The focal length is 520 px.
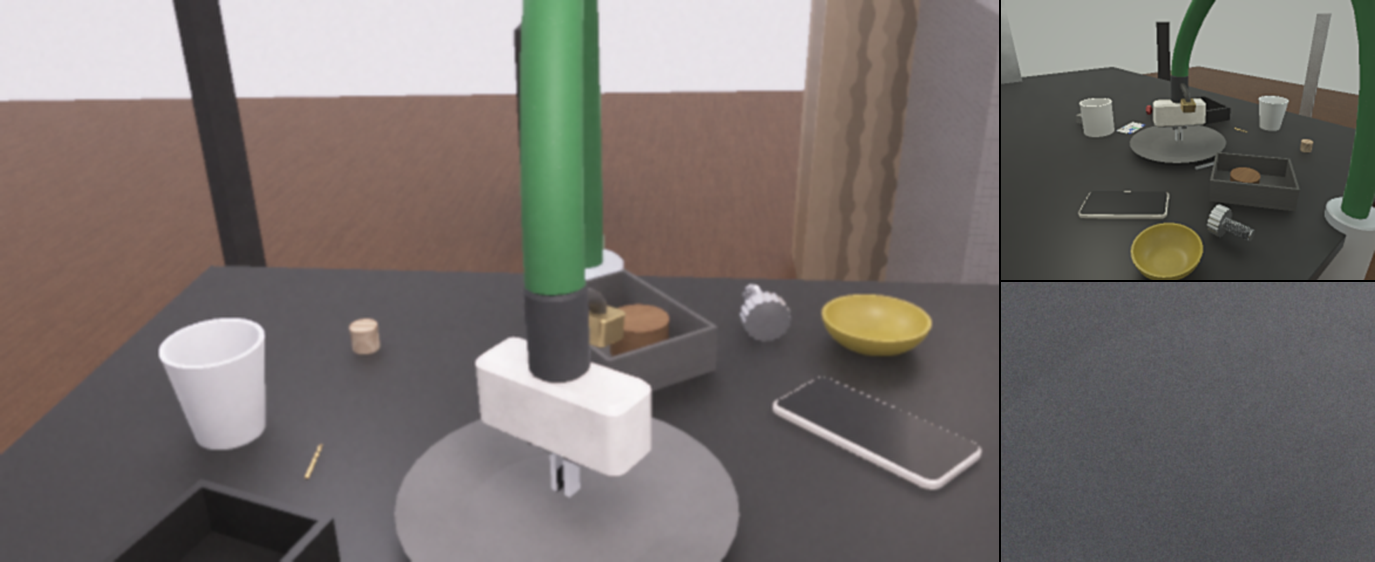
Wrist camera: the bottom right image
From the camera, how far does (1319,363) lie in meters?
0.117

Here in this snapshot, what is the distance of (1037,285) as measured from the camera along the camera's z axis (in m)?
0.111

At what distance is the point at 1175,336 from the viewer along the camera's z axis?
117 millimetres

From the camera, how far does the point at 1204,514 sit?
121 mm

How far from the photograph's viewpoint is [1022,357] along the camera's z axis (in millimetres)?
115

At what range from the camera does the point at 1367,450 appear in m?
0.119

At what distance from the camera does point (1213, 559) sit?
0.400 ft

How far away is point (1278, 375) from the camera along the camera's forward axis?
0.118m

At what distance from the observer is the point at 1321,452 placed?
0.392ft
